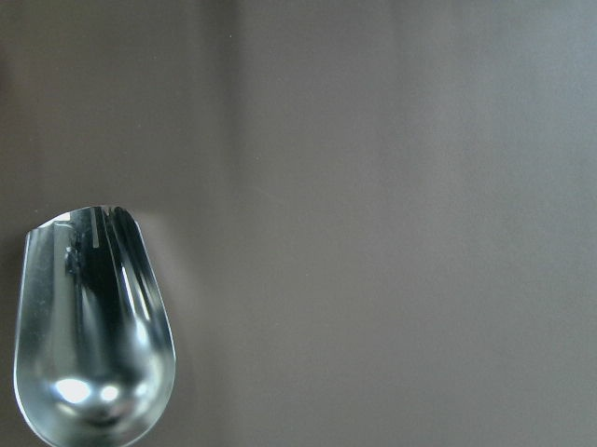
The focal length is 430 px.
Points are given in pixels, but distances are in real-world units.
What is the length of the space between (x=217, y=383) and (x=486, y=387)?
0.190 metres

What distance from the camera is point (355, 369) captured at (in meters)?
0.303

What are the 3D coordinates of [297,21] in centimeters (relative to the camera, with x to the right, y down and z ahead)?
(-0.2, -13.1, 28.1)

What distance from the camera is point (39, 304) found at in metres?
0.261

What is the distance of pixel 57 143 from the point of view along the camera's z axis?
281 millimetres

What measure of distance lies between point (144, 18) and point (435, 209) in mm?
229

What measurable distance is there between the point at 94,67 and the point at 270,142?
0.122 meters

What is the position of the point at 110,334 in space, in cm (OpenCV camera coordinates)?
(-11.7, 7.0, 26.7)

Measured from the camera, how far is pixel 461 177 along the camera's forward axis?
29.3 centimetres

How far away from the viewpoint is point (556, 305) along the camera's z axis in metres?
0.304

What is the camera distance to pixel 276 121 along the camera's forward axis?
286mm

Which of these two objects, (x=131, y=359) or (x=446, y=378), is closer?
(x=131, y=359)

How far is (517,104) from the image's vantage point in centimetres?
29.0

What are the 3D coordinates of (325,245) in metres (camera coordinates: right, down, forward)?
(0.017, 0.016, 0.294)

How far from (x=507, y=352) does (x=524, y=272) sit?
58 mm

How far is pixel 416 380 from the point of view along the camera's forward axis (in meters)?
0.305

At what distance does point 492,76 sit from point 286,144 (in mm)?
145

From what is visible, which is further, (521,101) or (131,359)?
(521,101)

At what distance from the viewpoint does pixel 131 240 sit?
0.272 metres

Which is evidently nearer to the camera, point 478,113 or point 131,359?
point 131,359

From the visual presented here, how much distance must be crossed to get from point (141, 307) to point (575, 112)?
0.315m
